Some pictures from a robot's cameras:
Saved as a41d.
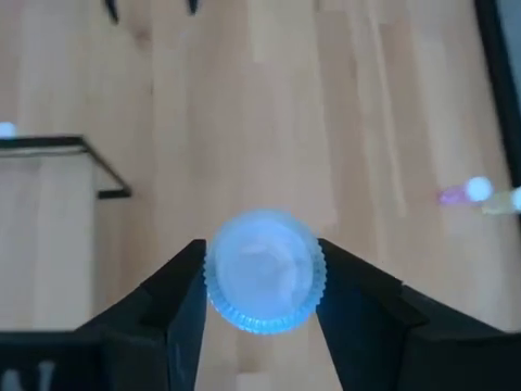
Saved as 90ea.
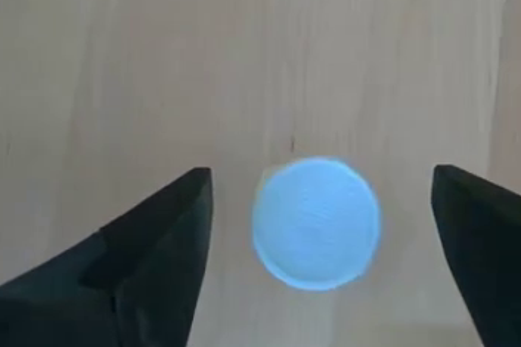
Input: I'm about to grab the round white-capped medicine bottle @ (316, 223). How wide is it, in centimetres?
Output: 2.6
